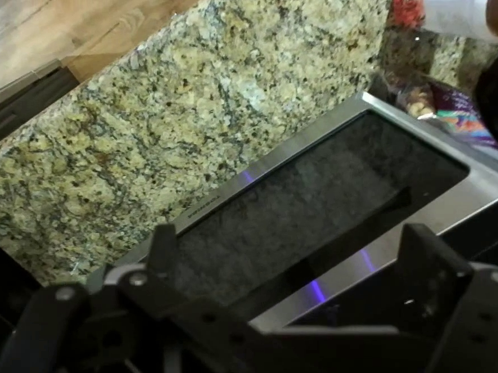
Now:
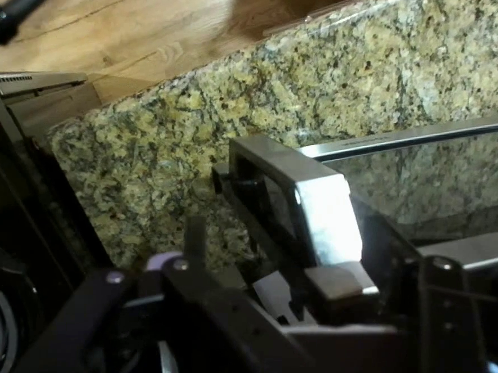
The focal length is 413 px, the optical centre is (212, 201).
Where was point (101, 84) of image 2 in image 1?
[76, 65]
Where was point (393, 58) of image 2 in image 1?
[207, 71]
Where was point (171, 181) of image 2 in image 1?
[47, 205]
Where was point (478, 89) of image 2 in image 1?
[304, 78]
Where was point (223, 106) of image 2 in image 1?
[68, 142]
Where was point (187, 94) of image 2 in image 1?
[35, 139]
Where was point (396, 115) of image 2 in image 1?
[227, 118]
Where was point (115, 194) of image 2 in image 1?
[7, 222]
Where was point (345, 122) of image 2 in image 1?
[180, 133]
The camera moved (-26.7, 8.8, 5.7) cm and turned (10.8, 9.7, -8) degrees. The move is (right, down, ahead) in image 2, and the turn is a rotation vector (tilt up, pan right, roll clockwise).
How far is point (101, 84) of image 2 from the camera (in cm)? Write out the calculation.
Match in image 1: (76, 65)
Lens distortion: small
Without the rotation = (76, 65) rotated by (-10.8, -9.7, 8) degrees = (18, 118)
Disparity in x = 18 - 101 = -83 px
Pixels from centre = 18 - 212 = -194 px
Depth = (focal length * move right - pixels from centre * move ahead) / disparity = (413 * (-26.7) - (-194) * 5.7) / (-83) = (-11027.1 - (-1105.8)) / (-83) = -9921.3 / (-83) = 119.5 cm
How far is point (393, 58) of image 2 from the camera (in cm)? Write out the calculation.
Match in image 1: (207, 71)
Lens distortion: small
Without the rotation = (207, 71) rotated by (-10.8, -9.7, 8) degrees = (150, 147)
Disparity in x = 150 - 393 = -243 px
Pixels from centre = 150 - 212 = -62 px
Depth = (focal length * move right - pixels from centre * move ahead) / disparity = (413 * (-26.7) - (-62) * 5.7) / (-243) = (-11027.1 - (-353.4)) / (-243) = -10673.7 / (-243) = 43.9 cm
